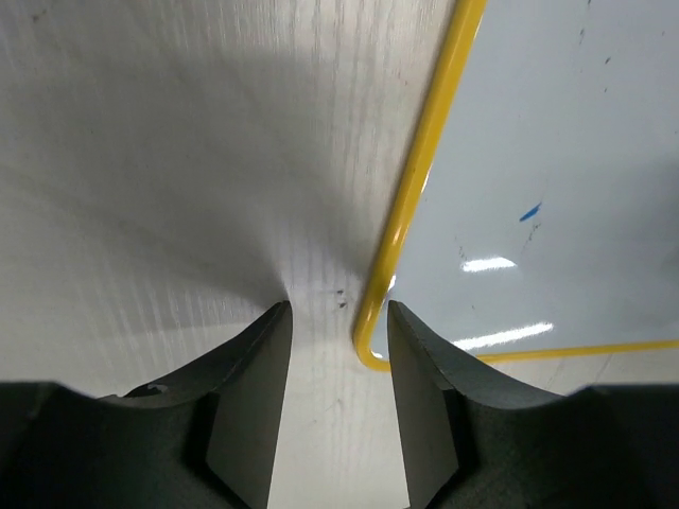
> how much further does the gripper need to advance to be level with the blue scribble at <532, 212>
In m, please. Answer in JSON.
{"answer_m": 0.029}
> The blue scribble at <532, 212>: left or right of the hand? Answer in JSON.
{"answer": "right"}
